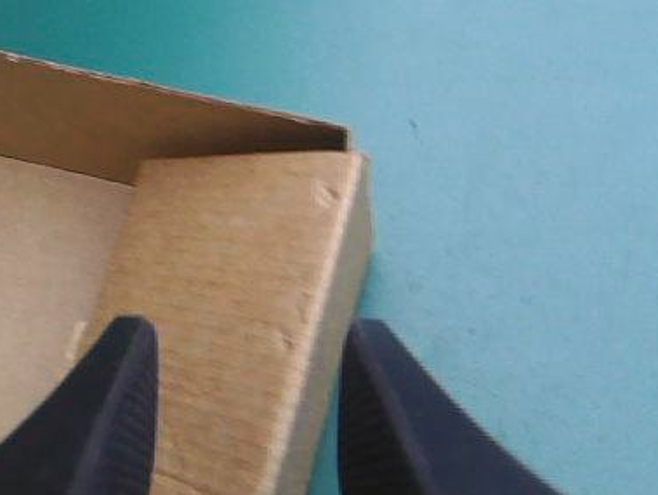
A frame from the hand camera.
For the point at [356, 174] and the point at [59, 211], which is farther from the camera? The more distant is the point at [59, 211].
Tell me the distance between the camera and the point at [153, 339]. That's 4.5 inches.
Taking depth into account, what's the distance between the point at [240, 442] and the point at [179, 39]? My estimate is 8.6 inches.
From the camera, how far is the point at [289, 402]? Somewhere near 8.9 inches.
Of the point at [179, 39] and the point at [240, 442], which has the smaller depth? The point at [240, 442].
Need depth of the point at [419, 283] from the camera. Approximately 13.4 inches.
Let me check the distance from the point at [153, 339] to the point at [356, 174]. The distance is about 5.5 inches.
